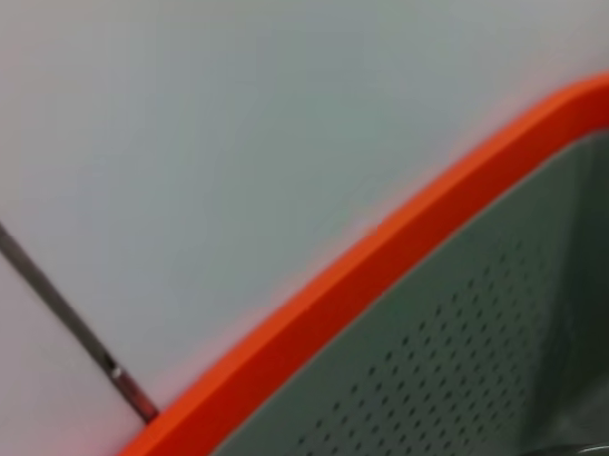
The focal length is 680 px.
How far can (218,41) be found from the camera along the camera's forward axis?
0.661 ft

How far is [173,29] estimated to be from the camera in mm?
193

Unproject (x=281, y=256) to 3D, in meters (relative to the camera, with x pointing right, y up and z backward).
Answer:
(-0.008, -0.010, -0.241)

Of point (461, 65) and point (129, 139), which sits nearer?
point (129, 139)

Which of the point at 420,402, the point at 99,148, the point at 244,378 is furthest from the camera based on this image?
the point at 420,402

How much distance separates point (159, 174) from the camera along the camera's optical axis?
0.672 feet

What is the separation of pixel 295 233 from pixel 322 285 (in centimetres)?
2.3

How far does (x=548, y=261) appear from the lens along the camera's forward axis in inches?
12.85

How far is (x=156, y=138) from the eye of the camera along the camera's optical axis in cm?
20.1

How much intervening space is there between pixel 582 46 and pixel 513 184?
7.1 cm

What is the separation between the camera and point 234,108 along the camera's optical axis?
211 mm

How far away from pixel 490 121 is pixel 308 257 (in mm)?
97

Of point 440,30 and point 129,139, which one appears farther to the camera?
point 440,30

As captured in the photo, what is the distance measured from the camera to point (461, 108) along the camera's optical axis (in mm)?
267

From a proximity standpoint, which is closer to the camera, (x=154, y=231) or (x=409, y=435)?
(x=154, y=231)

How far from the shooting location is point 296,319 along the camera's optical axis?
0.24 metres

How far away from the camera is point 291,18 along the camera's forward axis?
0.21 metres

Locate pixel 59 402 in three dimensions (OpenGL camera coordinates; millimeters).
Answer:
(-76, -54, -211)

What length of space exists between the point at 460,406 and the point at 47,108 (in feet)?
0.79

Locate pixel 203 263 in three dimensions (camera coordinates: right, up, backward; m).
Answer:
(-0.034, -0.012, -0.224)

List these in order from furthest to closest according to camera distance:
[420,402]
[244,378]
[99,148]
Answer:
1. [420,402]
2. [244,378]
3. [99,148]

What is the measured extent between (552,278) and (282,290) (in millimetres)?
157
